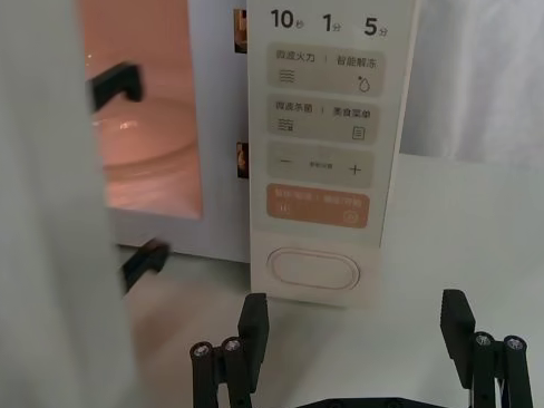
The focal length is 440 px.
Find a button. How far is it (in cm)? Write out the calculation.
Pixel: (293, 266)
Edge pixels: (267, 262), (359, 275)
Size in the image = √((359 - 267)² + (275 - 262)²) = 93 px
Real size ≈ 5.7 cm
Distance = focal length · real size / size in the image = 440 · 5.7 / 93 = 27.0 cm
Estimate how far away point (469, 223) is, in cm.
40.8
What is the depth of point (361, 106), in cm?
22.2
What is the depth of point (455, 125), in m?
0.59
